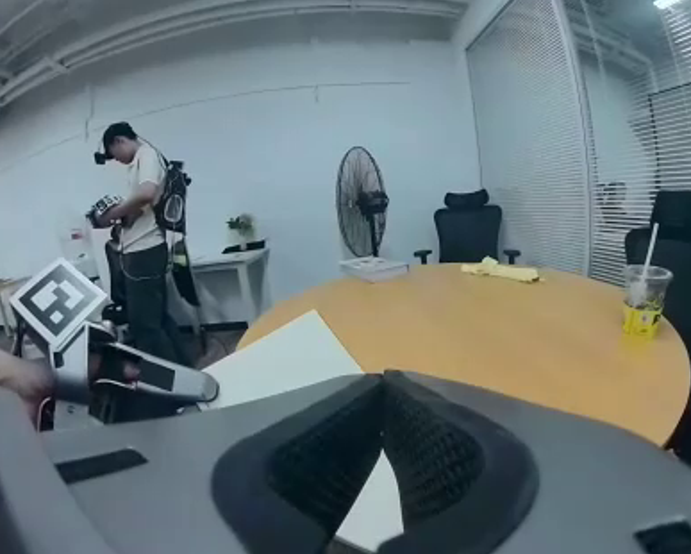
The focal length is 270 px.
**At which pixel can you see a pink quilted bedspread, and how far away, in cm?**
Can't see any pink quilted bedspread.

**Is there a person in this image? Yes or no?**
Yes.

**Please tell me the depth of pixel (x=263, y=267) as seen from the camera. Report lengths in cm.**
234

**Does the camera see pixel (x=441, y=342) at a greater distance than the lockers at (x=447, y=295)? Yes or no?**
Lockers not visible.

